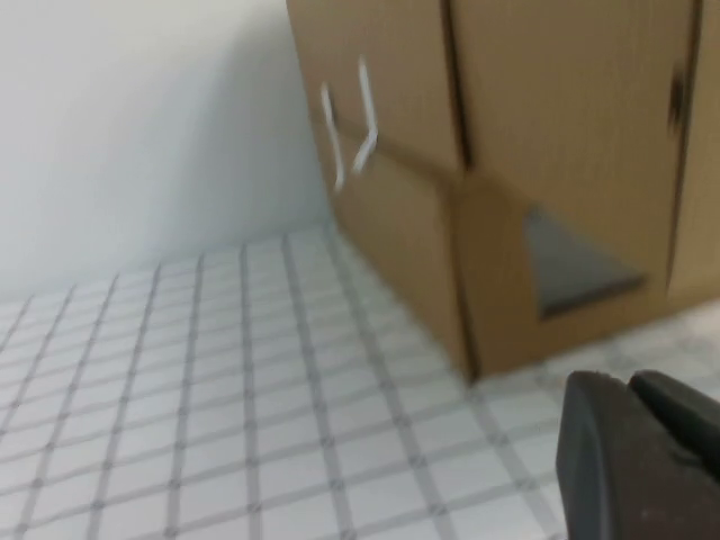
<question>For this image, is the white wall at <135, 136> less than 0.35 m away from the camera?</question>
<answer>no</answer>
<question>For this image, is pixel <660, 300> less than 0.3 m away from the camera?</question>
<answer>no</answer>
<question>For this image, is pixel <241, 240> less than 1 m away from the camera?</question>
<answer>yes</answer>
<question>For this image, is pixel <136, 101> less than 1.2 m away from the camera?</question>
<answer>yes</answer>
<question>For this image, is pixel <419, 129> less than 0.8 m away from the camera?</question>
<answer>yes</answer>
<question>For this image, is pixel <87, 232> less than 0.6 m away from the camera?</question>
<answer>no</answer>
